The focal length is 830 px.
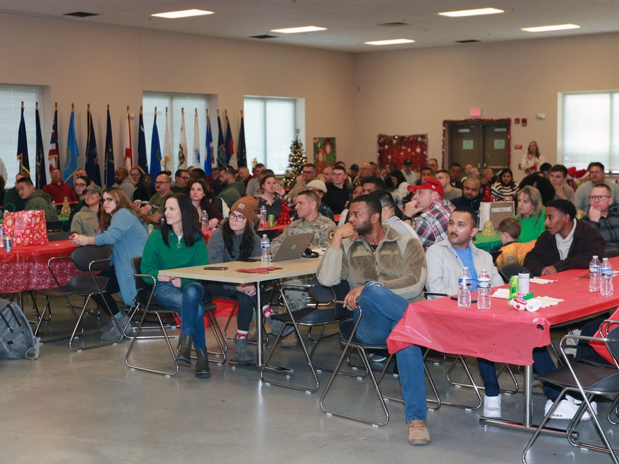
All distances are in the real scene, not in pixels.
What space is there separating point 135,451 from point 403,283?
1749mm

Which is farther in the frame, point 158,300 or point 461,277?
point 158,300

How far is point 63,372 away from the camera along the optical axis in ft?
19.2

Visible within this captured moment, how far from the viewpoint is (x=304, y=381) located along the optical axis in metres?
5.52

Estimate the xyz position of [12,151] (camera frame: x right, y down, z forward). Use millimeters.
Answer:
(-4917, -1336, 13593)

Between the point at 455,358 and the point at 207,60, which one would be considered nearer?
the point at 455,358

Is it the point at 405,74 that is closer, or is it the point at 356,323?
the point at 356,323

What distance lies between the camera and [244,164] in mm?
16730

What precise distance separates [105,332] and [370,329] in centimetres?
312

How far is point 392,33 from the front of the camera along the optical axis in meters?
15.9

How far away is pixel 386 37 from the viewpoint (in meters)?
16.4

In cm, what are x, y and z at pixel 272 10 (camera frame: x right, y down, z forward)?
(-57, -343, 1277)

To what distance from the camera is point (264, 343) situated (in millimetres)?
6589

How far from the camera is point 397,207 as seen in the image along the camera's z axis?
24.1 ft

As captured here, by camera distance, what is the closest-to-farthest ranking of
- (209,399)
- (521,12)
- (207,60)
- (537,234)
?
(209,399) < (537,234) < (521,12) < (207,60)

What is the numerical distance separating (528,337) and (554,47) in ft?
46.9

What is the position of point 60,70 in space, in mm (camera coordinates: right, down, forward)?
(-4130, -2676, 13629)

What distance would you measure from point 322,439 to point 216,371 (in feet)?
5.20

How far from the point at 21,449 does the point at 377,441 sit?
1.87 m

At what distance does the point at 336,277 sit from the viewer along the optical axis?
499 cm

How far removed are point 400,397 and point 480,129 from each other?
13.7 m

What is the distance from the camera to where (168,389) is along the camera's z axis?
17.7ft

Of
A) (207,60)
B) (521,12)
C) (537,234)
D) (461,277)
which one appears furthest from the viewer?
(207,60)
